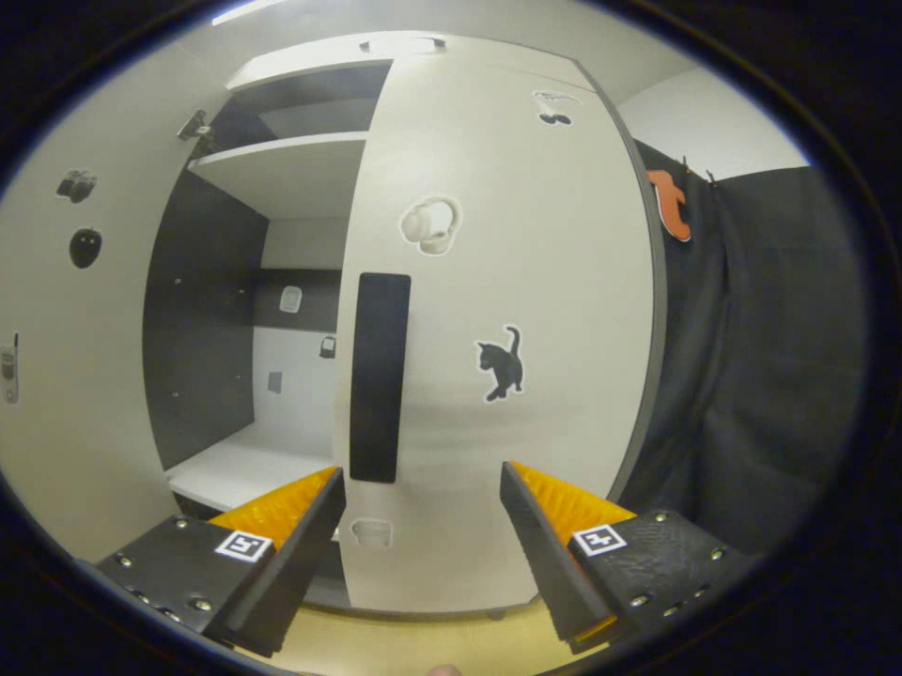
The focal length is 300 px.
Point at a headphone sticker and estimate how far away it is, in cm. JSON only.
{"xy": [428, 223], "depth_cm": 19.1}
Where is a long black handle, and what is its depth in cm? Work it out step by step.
Pixel: (378, 376)
Opposite edges: (351, 375), (402, 379)
Apparent size = sqrt((402 - 351)**2 + (379 - 375)**2) = 51 px
Physical size ~ 2.8 cm
Depth = focal length * physical size / apparent size = 300 * 2.8 / 51 = 16.5 cm
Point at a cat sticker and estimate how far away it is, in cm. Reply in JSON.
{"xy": [502, 362], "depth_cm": 19.7}
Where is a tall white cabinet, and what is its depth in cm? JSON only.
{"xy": [267, 188], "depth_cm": 34.3}
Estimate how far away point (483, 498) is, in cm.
20.6
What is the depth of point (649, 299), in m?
0.193
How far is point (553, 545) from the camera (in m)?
0.069
